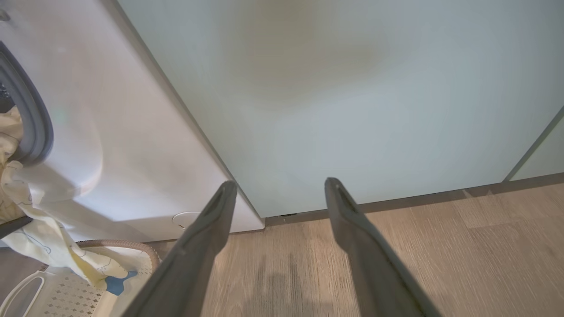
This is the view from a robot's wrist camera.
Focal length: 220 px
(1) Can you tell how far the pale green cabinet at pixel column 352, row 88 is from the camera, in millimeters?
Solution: 207
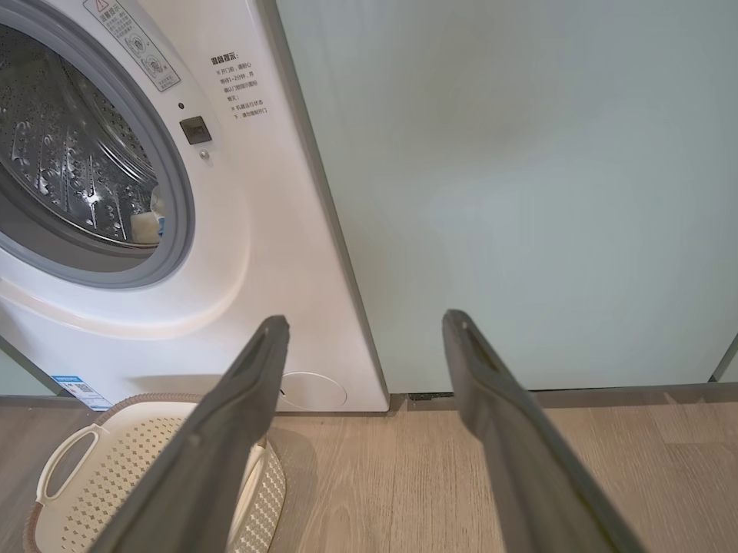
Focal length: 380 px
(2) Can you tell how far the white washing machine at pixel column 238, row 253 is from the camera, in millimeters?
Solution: 419
